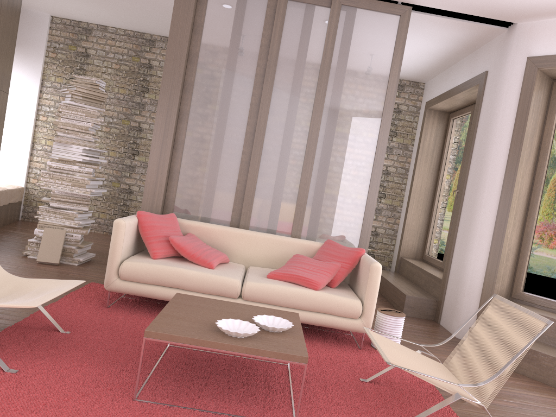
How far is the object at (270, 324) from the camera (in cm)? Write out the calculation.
Opposite edges: (252, 317), (292, 326)
Real size ≈ 24.4 cm
Apparent size = √((292 − 252)² + (326 − 317)²) = 41 px
Focal length ≈ 480 px
Depth = focal length × real size ÷ apparent size = 480 × 24.4 ÷ 41 = 285.7 cm
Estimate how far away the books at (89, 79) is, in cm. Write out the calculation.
Opposite edges: (73, 76), (105, 83)
Real size ≈ 37.6 cm
Apparent size = √((105 − 73)² + (83 − 76)²) = 33 px
Depth = focal length × real size ÷ apparent size = 480 × 37.6 ÷ 33 = 546.9 cm
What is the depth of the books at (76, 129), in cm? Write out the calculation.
Opposite edges: (57, 125), (95, 131)
Real size ≈ 43.3 cm
Apparent size = √((95 − 57)² + (131 − 125)²) = 38 px
Depth = focal length × real size ÷ apparent size = 480 × 43.3 ÷ 38 = 546.9 cm
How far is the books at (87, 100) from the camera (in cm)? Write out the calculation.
Opposite edges: (65, 96), (104, 104)
Real size ≈ 45.2 cm
Apparent size = √((104 − 65)² + (104 − 96)²) = 40 px
Depth = focal length × real size ÷ apparent size = 480 × 45.2 ÷ 40 = 542.4 cm
